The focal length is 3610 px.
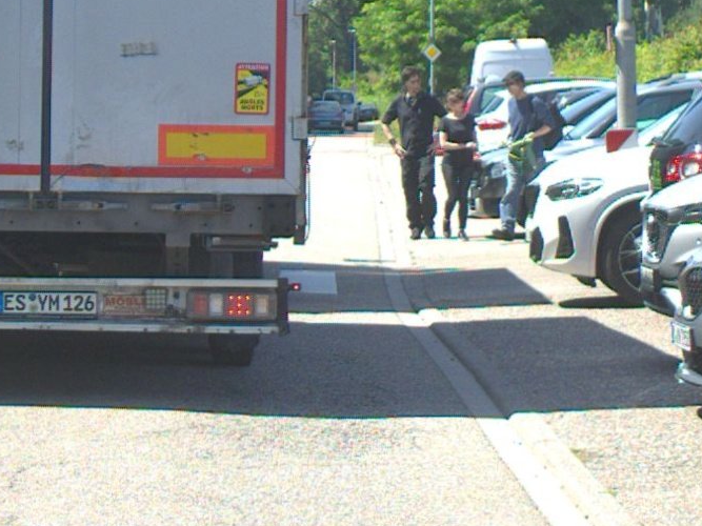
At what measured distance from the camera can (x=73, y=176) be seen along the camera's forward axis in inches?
676

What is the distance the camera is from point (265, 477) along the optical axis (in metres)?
14.7

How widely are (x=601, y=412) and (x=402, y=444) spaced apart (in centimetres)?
120

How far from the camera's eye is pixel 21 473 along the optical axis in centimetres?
1457

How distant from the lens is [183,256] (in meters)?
18.7

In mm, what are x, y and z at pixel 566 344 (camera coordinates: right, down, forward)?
(1318, 492, 22299)

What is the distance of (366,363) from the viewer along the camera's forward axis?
2086 cm

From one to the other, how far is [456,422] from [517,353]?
4.11 meters

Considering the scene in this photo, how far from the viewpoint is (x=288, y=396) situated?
60.0 feet

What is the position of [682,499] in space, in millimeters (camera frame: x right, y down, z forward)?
(1276, 902, 14079)

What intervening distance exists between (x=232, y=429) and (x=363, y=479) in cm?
216

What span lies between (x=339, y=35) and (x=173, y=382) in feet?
8.99

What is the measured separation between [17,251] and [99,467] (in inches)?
232

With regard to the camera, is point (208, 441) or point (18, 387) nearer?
point (208, 441)

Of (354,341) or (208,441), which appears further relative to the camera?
(354,341)

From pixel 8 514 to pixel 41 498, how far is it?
0.71 metres

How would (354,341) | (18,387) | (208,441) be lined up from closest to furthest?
(208,441) < (18,387) < (354,341)

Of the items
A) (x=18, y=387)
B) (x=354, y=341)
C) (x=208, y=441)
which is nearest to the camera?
(x=208, y=441)

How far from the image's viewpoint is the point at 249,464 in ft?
49.6

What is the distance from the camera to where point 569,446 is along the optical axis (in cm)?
1600

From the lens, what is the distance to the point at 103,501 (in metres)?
13.5

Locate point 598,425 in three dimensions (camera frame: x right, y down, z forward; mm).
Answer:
(1150, 750, 16987)

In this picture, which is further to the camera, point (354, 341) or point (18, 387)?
point (354, 341)
